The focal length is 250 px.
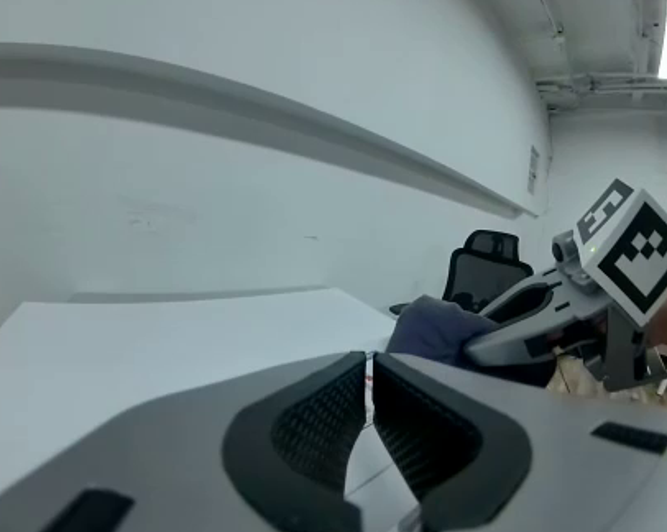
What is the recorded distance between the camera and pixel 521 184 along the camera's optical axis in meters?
2.002

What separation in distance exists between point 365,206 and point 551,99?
10.589 ft

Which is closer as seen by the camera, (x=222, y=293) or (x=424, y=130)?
(x=222, y=293)

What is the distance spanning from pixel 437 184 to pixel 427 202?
157mm

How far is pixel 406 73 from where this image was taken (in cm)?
96.5

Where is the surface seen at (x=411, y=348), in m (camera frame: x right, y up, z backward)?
(0.069, -0.076, -0.213)

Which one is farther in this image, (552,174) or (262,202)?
(552,174)

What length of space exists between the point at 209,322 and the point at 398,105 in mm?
1180

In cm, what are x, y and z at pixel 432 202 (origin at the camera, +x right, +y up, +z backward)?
(65.2, 41.4, -150.1)

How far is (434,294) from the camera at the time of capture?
1.767 metres

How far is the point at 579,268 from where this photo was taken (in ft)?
0.433

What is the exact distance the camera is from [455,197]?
5.333 feet

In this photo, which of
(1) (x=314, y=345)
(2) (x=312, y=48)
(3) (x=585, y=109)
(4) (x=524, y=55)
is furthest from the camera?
(3) (x=585, y=109)

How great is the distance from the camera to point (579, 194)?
2179 millimetres

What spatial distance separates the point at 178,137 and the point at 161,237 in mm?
353

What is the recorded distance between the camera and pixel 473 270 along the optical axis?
1.357m

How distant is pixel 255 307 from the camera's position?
326 mm

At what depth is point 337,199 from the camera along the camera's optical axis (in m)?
1.133

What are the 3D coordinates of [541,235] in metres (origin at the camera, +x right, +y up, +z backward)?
(2.822, 0.355, -2.657)

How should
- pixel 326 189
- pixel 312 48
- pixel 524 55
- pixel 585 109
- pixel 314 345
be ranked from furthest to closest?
pixel 585 109
pixel 524 55
pixel 326 189
pixel 312 48
pixel 314 345

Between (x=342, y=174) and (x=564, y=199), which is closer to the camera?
(x=342, y=174)

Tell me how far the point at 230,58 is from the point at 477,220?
202.9cm

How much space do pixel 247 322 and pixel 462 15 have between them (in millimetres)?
2125
